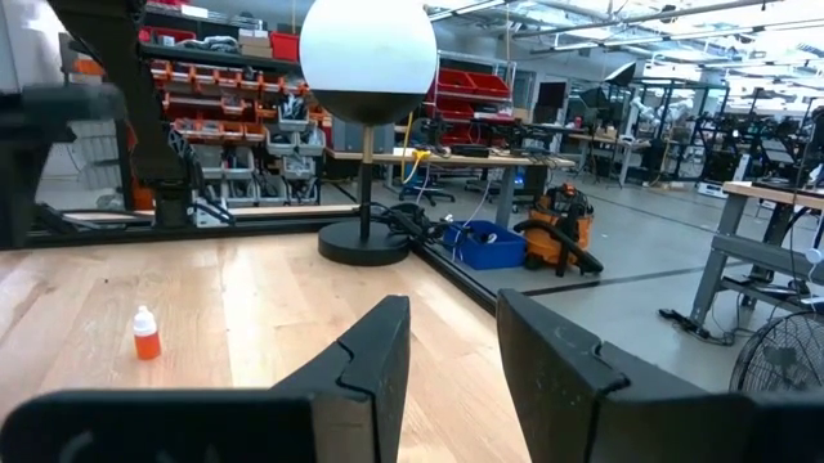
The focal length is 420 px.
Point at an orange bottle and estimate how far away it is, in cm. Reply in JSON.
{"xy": [147, 336], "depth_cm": 38.1}
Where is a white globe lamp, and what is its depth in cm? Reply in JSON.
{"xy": [367, 37], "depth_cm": 54.6}
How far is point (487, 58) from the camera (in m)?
5.266
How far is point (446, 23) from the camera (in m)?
5.245
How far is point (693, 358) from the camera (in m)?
2.005
